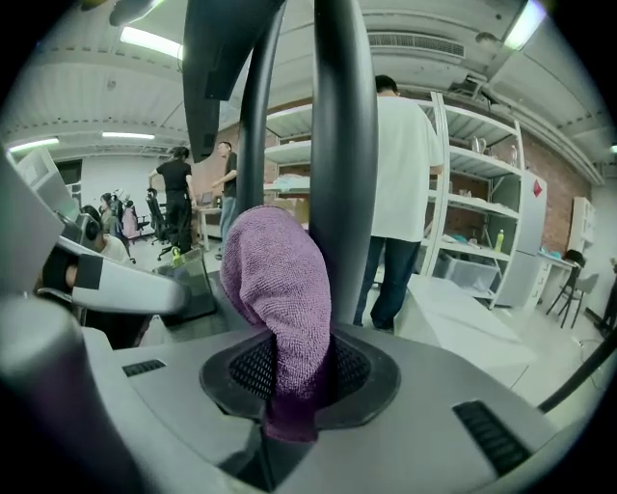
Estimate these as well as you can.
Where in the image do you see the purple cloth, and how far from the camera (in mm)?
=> 280,289, 73 mm
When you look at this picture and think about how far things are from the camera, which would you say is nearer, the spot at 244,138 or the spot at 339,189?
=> The spot at 339,189.
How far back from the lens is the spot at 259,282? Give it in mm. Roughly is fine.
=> 77 mm.
